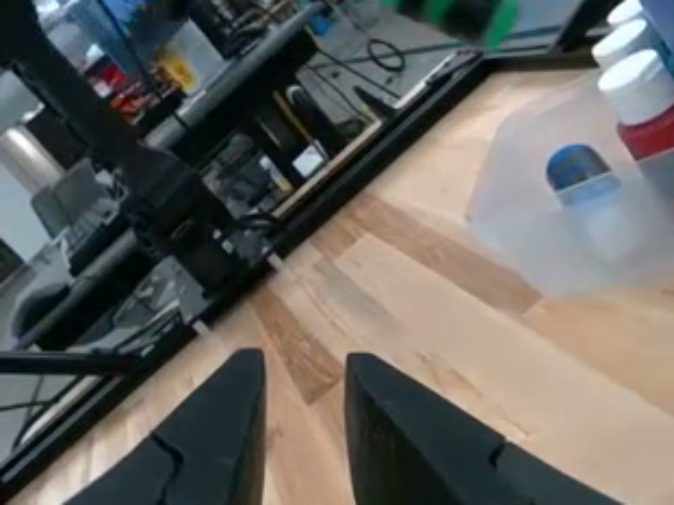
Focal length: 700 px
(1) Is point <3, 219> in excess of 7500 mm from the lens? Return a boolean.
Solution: False
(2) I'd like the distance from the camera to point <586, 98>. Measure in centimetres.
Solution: 46.4 cm
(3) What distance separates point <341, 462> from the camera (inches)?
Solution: 16.5 in
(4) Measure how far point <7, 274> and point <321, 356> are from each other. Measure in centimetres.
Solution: 475.4 cm
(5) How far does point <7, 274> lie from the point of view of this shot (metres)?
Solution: 4.693 m
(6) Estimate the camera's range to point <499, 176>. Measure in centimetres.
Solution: 45.1 cm
